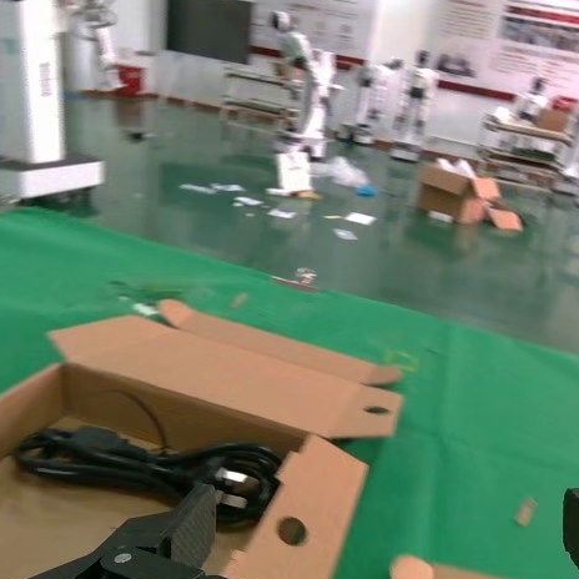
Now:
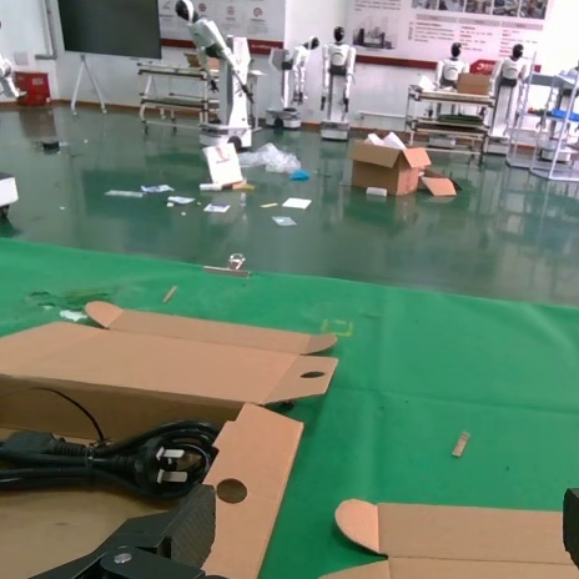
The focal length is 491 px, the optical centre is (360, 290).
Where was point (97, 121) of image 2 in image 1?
[182, 117]
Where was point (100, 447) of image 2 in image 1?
[161, 455]
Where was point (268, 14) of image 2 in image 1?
[356, 32]
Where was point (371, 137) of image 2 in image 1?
[441, 162]
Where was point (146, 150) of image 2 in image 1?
[222, 149]
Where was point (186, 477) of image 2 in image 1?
[245, 503]
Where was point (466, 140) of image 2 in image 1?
[536, 175]
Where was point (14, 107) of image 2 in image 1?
[110, 97]
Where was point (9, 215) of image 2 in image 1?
[91, 196]
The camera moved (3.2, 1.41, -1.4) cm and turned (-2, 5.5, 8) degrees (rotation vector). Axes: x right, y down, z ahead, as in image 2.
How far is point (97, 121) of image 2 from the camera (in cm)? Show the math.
Match in image 1: (182, 117)
Lens distortion: small
Corrected for the turn = (182, 117) rotated by (2, -5.5, -8) degrees = (99, 121)
Shift in x = 99 − 97 = 2 px, too small to triangulate
Depth by eye ≈ 572.1 cm
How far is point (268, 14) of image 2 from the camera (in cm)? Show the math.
Match in image 1: (356, 32)
Lens distortion: small
Corrected for the turn = (356, 32) rotated by (2, -5.5, -8) degrees = (270, 14)
Shift in x = 270 − 268 = 2 px, too small to triangulate
Depth by eye ≈ 555.7 cm
